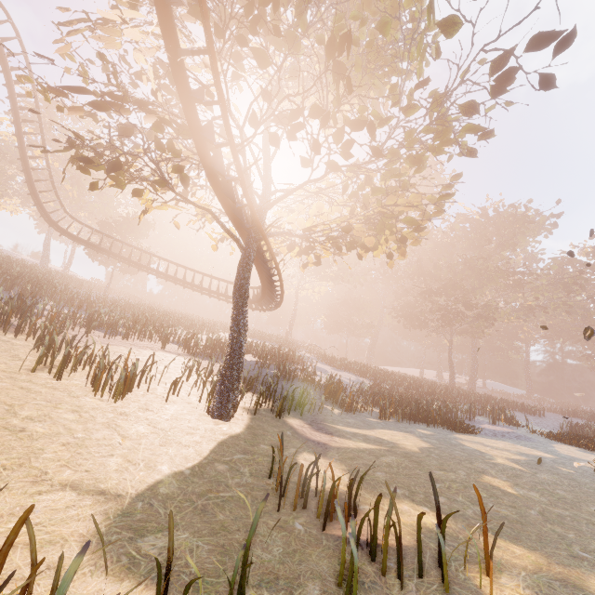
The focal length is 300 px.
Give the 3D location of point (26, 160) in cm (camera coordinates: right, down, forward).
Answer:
(-2159, -1093, 2370)

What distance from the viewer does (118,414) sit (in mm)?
7840

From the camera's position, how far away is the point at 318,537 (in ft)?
15.4

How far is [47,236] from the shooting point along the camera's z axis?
1724 inches

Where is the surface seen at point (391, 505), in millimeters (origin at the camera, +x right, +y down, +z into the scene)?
(1354, 2982, 4270)

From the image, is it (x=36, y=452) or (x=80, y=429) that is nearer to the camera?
(x=36, y=452)

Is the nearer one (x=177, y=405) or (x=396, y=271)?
(x=177, y=405)

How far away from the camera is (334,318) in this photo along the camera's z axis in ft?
177

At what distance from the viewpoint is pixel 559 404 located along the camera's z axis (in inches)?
2197

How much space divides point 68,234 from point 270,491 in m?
29.7

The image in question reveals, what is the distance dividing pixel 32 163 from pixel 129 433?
62403mm

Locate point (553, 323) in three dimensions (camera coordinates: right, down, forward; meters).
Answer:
(51.12, 5.29, 59.38)

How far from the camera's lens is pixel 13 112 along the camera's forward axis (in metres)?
23.9

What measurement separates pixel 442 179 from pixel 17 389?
61900mm

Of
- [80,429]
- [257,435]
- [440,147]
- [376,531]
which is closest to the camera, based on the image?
[376,531]

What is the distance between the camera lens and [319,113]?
299 inches

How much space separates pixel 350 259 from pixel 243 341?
37.9 meters

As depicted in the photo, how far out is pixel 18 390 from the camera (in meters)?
7.54

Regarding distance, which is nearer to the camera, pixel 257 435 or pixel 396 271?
pixel 257 435

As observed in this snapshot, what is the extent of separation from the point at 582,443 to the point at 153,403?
70.7 ft

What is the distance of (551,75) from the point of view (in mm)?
7496

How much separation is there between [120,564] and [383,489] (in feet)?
18.1

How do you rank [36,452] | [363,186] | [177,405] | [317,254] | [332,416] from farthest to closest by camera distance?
[317,254]
[332,416]
[363,186]
[177,405]
[36,452]
